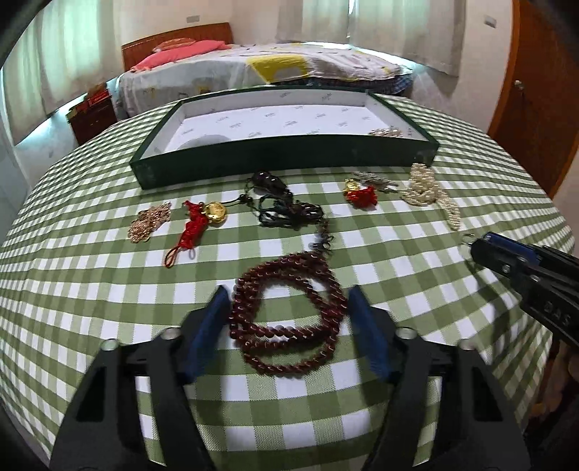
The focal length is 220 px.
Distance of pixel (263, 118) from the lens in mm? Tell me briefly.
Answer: The distance between the lens and pixel (263, 118) is 292 millimeters.
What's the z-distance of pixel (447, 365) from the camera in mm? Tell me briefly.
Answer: The camera depth at pixel (447, 365) is 56 millimeters.
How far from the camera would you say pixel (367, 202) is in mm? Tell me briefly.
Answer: The depth of pixel (367, 202) is 171 millimeters.
